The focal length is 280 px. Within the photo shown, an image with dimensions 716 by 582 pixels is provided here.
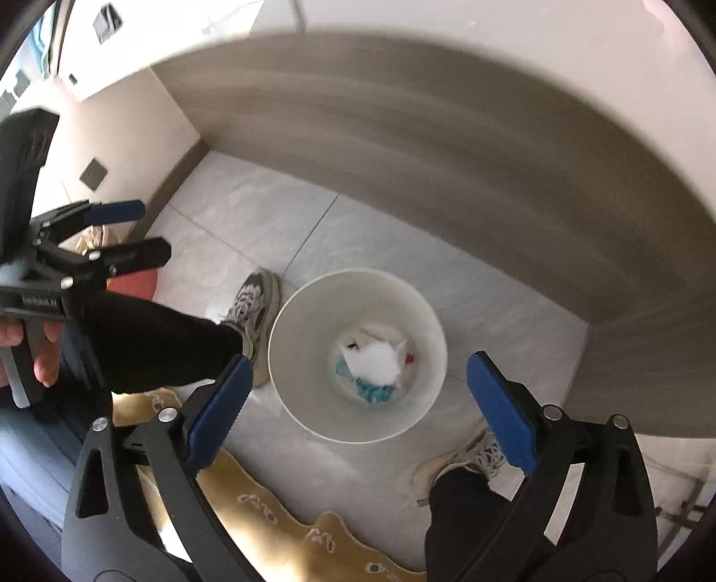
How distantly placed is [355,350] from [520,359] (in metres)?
0.383

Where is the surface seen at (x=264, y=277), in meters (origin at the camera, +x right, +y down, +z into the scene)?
(-0.229, -0.014, 0.639)

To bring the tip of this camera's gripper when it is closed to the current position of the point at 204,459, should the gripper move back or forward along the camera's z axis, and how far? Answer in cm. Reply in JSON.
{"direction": "back", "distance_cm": 6.5}

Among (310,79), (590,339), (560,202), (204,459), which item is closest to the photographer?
(204,459)

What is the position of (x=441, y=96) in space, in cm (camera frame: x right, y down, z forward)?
(11.0, -25.1, 30.0)

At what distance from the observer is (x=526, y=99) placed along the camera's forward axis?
0.743 ft

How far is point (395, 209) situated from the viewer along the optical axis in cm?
66.3

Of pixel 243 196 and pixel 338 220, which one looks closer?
pixel 338 220

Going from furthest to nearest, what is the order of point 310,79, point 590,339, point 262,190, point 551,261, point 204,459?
point 262,190
point 590,339
point 551,261
point 310,79
point 204,459

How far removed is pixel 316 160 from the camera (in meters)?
0.644

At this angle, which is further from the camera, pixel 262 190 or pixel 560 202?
pixel 262 190

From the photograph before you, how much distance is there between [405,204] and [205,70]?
0.617 m

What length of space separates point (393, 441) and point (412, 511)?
0.636 feet

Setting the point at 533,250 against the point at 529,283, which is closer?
the point at 533,250

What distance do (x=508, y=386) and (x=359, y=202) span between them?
700 mm

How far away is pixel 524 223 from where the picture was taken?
426 millimetres

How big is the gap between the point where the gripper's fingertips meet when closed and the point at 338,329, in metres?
0.429

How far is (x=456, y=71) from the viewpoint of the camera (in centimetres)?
25.0

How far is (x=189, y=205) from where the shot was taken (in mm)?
851

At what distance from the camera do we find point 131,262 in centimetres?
10.6

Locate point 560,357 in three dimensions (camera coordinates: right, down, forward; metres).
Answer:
(0.488, 0.181, 0.527)

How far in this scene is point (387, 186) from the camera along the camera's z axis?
589 mm

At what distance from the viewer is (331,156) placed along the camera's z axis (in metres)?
0.591

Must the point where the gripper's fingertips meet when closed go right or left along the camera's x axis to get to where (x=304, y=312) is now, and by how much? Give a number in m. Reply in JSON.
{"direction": "left", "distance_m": 0.088}

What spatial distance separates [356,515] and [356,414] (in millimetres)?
302

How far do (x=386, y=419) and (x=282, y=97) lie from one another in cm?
63.6

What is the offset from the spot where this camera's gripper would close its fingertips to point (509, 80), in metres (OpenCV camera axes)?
(0.171, -0.268, 0.088)
